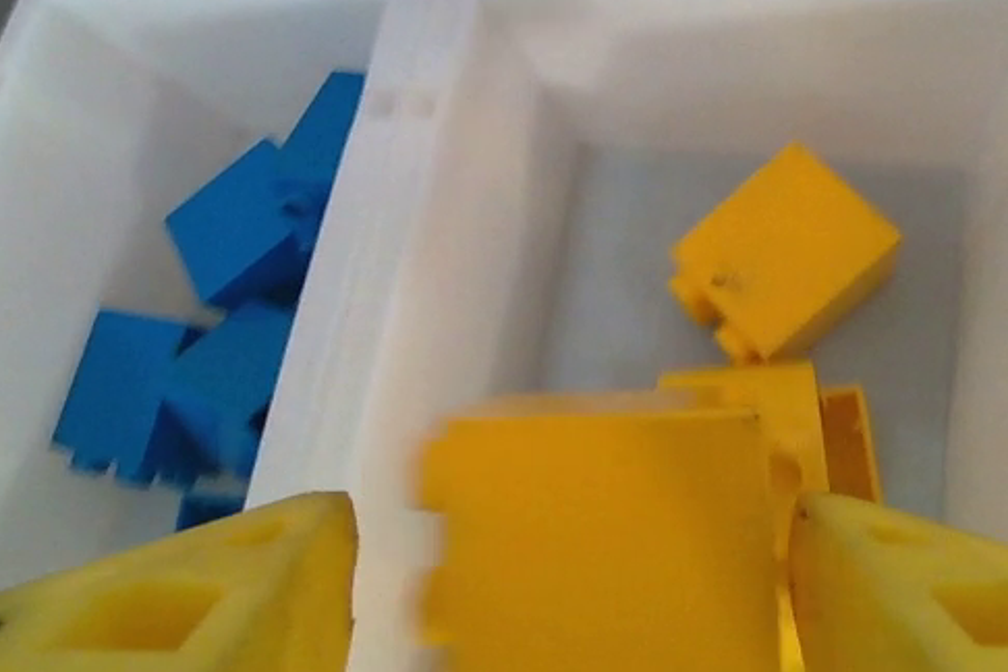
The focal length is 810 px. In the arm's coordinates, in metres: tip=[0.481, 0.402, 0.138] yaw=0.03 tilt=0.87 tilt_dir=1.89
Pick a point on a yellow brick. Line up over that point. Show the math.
Yellow brick: pixel (608, 575)
Going straight down, the gripper lands at: (589, 533)
Gap right in the picture ≈ 0.003 m
Gap up in the picture ≈ -0.005 m
Picture right, in the arm's axes = (cos(yaw), sin(yaw)) = (cos(0.03), sin(0.03)) = (1.000, 0.030)
Picture up, in the arm's axes = (-sin(yaw), cos(yaw)) = (-0.030, 1.000)
Move = gap right * picture right + gap up * picture up = 0.003 * (1.000, 0.030) + (-0.005) * (-0.030, 1.000) = (0.003, -0.005) m
New position = tip + move = (0.481, 0.402) + (0.003, -0.005) = (0.484, 0.397) m
Distance to move = sqrt(0.003^2 + (-0.005)^2) = 0.006 m
Already lined up (within 0.02 m)? 0.006 < 0.02, so yes
